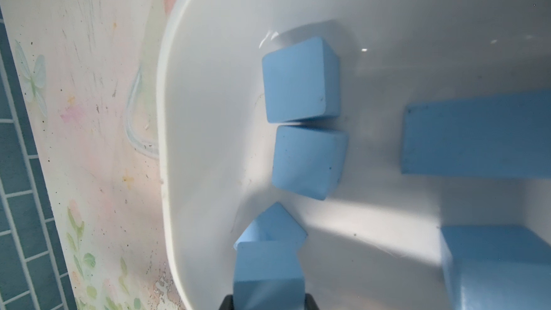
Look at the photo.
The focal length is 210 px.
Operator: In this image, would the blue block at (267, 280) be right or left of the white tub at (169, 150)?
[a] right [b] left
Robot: [a]
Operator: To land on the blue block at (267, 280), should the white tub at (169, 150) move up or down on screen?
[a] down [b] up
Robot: [a]
